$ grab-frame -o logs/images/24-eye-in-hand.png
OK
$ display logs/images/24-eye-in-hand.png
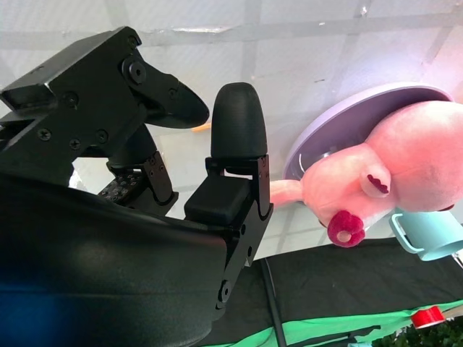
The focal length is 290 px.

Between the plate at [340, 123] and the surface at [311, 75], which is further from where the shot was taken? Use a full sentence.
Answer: Of the surface at [311, 75] and the plate at [340, 123], the one with the larger depth is the plate at [340, 123].
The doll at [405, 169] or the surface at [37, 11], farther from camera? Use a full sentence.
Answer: Comparing the surface at [37, 11] and the doll at [405, 169], the more distant object is the doll at [405, 169].
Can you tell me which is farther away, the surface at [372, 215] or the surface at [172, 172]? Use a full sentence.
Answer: Of the surface at [372, 215] and the surface at [172, 172], the one sitting further away is the surface at [172, 172].
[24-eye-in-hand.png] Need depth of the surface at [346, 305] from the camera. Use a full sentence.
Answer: The estimated depth of the surface at [346, 305] from the camera is 0.855 meters.
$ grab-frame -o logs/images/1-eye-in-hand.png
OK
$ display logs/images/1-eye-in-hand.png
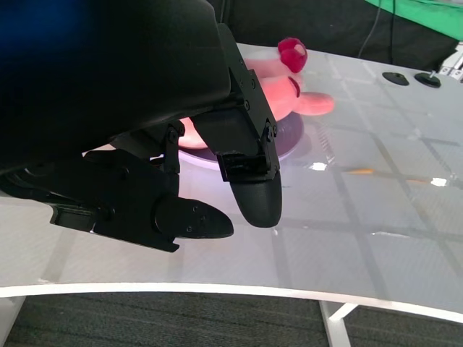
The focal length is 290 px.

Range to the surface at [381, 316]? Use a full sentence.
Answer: By my estimate, the surface at [381, 316] is 1.014 meters from the camera.
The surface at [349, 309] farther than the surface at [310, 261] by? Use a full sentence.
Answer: Relative to the surface at [310, 261], the surface at [349, 309] is further back by 0.656 meters.
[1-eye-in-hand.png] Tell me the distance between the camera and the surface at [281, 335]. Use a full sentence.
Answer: From where the picture was taken, the surface at [281, 335] is about 0.897 meters away.
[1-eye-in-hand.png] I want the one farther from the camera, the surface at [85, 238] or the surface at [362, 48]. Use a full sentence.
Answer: Seen from the camera, of the surface at [85, 238] and the surface at [362, 48] the further one is the surface at [362, 48].
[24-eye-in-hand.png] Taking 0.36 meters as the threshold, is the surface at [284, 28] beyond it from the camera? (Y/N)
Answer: N
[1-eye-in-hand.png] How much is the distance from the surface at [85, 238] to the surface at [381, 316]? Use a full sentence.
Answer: The distance separating the surface at [85, 238] and the surface at [381, 316] is roughly 1.114 meters.
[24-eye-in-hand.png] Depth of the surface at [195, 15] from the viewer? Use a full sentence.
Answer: The picture puts the surface at [195, 15] at a depth of 0.196 meters.
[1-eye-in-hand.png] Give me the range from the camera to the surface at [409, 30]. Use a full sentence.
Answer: The distance between the camera and the surface at [409, 30] comes out to 0.967 meters.
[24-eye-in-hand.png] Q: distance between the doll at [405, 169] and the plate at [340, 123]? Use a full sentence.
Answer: A straight line from the doll at [405, 169] to the plate at [340, 123] would be 0.083 meters long.
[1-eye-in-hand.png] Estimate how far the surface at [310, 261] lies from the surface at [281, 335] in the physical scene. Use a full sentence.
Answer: Taking depth into account, the surface at [281, 335] and the surface at [310, 261] are 0.781 meters apart.
